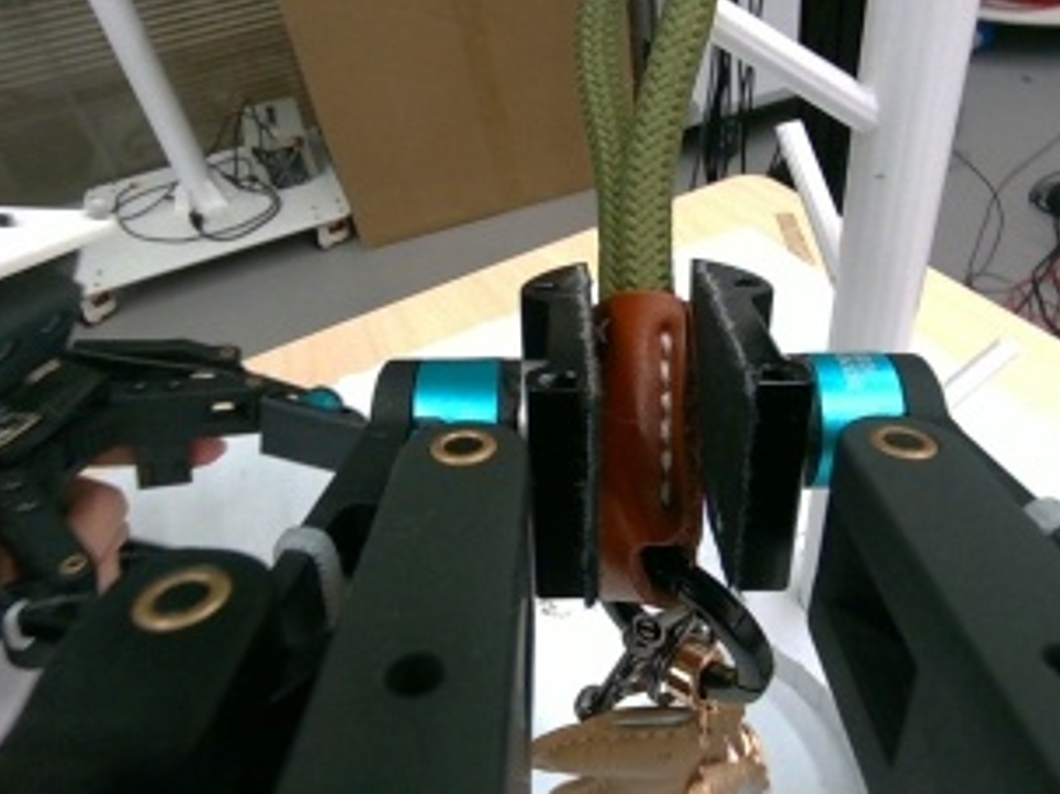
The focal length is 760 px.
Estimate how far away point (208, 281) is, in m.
1.878
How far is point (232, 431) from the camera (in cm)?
26.3
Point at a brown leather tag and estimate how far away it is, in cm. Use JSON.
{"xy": [648, 459], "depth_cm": 10.2}
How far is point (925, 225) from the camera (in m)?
0.167
